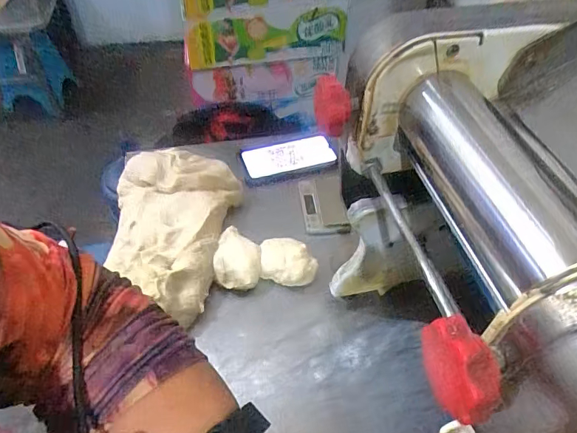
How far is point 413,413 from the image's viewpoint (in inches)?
18.99

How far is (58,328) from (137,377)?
0.055 meters

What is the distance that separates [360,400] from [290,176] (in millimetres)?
381

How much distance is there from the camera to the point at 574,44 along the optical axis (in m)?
0.327

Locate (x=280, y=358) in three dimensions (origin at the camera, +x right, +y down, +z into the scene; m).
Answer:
(-0.010, 0.170, 0.521)

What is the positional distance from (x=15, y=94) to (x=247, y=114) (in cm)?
138.4

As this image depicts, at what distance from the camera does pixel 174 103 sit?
1.148 meters

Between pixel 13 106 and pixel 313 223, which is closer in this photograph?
pixel 313 223

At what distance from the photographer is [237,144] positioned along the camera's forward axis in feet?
2.574

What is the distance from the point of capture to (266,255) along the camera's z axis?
0.597 m

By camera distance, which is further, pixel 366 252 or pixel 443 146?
pixel 366 252

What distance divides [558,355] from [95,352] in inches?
9.70

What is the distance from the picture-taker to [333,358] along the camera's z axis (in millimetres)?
525

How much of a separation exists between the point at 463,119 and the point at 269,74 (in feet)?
2.495

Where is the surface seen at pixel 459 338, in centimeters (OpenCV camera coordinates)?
(7.5, 5.3, 18.9)

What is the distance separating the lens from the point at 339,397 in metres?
0.495

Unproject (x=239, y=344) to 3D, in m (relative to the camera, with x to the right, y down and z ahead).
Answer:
(-0.060, 0.157, 0.532)

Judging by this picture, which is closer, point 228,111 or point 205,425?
point 205,425

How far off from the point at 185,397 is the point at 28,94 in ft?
6.725

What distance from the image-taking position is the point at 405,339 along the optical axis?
1.756 ft

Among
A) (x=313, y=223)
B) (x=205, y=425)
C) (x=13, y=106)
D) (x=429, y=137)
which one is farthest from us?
(x=13, y=106)

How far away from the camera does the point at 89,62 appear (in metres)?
1.810

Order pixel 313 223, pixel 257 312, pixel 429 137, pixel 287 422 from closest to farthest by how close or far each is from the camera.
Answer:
pixel 429 137 → pixel 287 422 → pixel 257 312 → pixel 313 223
